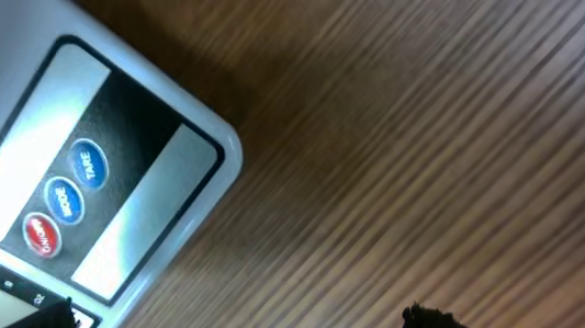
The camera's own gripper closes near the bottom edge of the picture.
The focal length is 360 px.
> where's the scale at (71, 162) from the tool tip, lateral vertical and depth
Measure in centimetres.
left 5.1 centimeters, up 3.6 centimeters and forward 2.8 centimeters
